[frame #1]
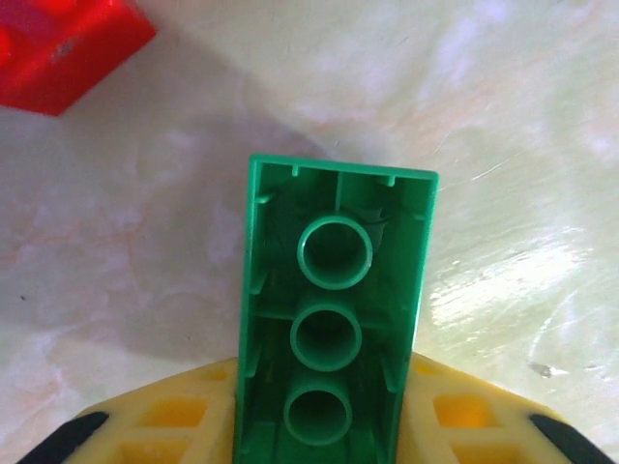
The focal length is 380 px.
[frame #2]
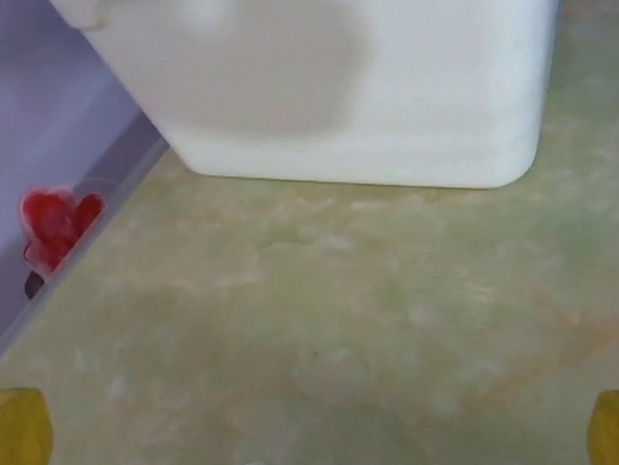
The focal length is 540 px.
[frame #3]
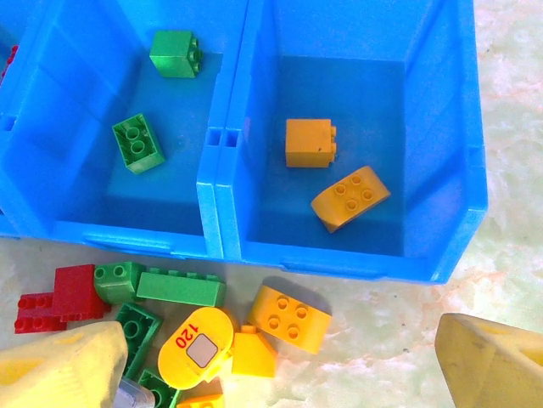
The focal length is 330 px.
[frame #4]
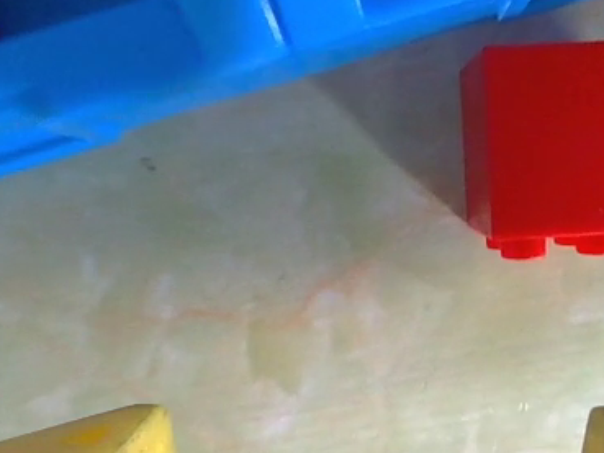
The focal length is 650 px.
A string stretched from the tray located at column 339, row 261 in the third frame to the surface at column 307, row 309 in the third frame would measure 5.4 cm.
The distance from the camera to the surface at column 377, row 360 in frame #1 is 7.6 cm.
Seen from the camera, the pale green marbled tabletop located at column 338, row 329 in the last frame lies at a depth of 16.0 cm.
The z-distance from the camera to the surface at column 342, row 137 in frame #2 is 23.5 cm.
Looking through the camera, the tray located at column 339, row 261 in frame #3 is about 23.0 cm away.
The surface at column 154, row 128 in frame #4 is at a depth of 16.0 cm.
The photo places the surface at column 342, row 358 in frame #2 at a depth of 21.0 cm.
